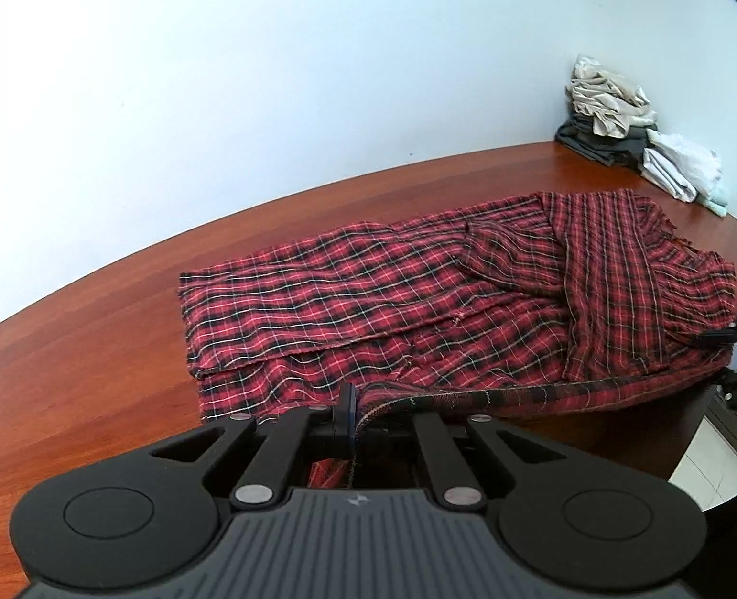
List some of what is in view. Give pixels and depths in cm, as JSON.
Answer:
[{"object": "polished reddish-brown wooden table", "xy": [106, 356], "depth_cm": 35.3}, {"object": "pale wall", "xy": [273, 80], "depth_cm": 50.7}, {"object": "red-and-black plaid cotton garment", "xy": [417, 299], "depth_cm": 39.8}]

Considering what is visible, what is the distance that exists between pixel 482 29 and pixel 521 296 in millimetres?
645

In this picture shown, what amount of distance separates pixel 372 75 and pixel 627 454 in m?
0.69

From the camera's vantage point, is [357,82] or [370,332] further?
[357,82]

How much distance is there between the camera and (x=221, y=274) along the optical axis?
457 millimetres

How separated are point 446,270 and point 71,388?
486 mm

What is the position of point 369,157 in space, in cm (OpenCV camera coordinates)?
(0.3, -28.3, 68.5)

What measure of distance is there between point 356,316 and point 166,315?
0.796 feet

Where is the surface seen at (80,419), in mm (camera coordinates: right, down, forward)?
(-317, 130, 286)

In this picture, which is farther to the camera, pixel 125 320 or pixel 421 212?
pixel 421 212

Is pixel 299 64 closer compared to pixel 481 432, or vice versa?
pixel 481 432

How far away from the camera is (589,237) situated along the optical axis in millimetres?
455

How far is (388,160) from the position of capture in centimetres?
70.9

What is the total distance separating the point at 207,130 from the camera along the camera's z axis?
1.643 ft

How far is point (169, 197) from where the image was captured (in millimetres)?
528

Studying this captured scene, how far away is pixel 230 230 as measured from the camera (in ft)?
1.83

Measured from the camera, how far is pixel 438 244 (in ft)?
1.50

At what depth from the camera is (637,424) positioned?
0.26 m
